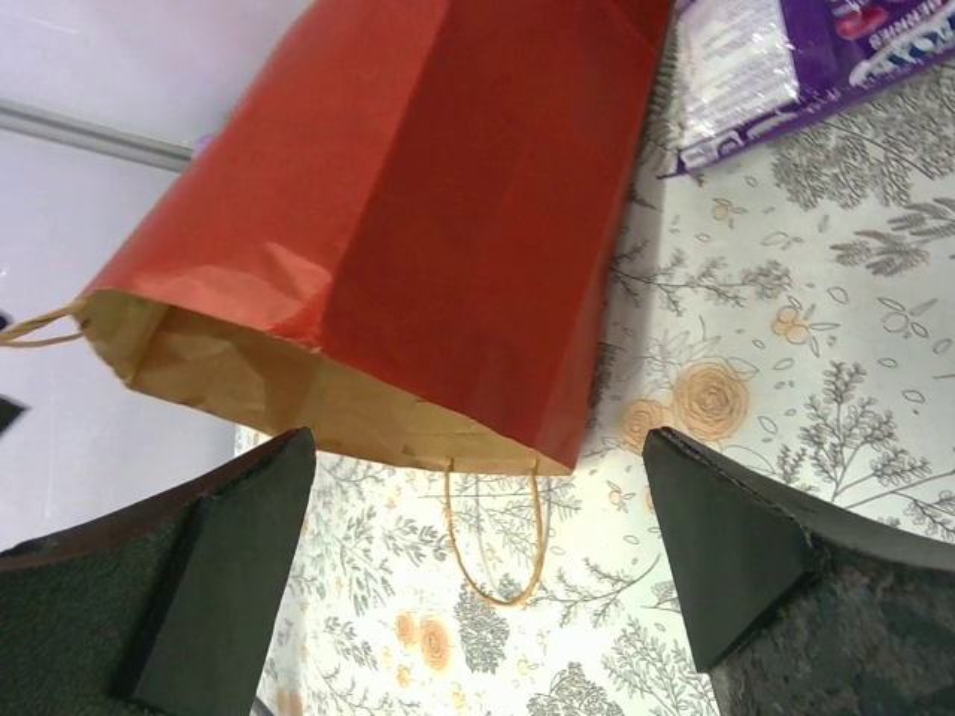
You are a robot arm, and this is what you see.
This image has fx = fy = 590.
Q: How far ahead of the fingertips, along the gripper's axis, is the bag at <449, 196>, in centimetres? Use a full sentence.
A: Along the gripper's pointing direction, the bag at <449, 196> lies ahead of the fingertips by 11.3cm.
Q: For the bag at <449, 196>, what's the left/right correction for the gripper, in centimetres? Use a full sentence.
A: Compared with the fingertips, the bag at <449, 196> sits off to the side by 1.3cm to the left.
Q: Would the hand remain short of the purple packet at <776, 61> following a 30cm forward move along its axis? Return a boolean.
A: false
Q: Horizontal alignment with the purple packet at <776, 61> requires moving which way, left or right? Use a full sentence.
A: The purple packet at <776, 61> is positioned to the gripper's right.
